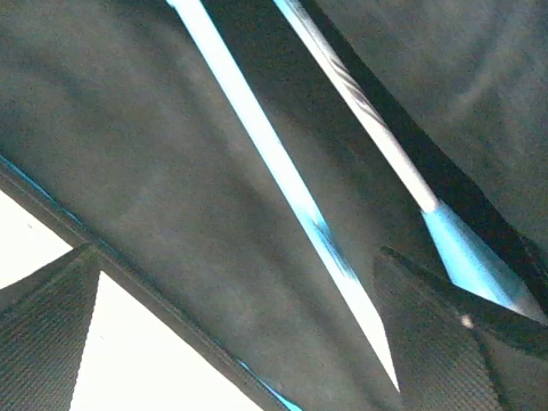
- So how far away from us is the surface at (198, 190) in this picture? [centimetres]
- 19.5 centimetres
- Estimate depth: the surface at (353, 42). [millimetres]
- 179 millimetres
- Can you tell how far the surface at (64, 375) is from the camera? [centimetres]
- 11.8 centimetres
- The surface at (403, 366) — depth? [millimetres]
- 125 millimetres
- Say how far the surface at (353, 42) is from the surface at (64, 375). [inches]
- 5.6 inches
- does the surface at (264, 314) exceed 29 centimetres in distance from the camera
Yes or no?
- No
